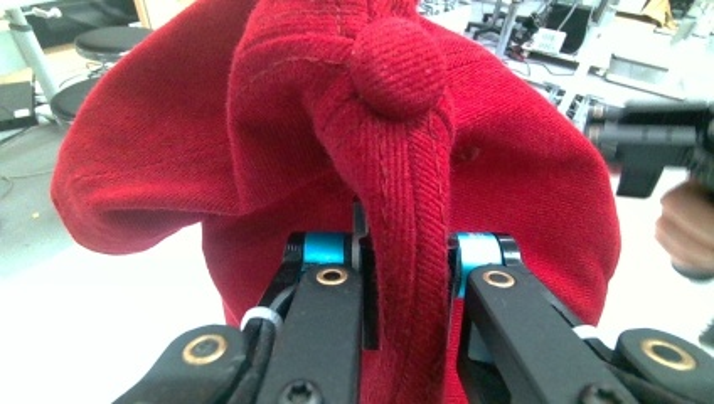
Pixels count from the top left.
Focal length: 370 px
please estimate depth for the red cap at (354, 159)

77 millimeters

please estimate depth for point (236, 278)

135 millimeters

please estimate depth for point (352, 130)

77 millimeters

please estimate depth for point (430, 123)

77 millimeters

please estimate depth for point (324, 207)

119 millimeters

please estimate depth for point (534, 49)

2912 millimeters

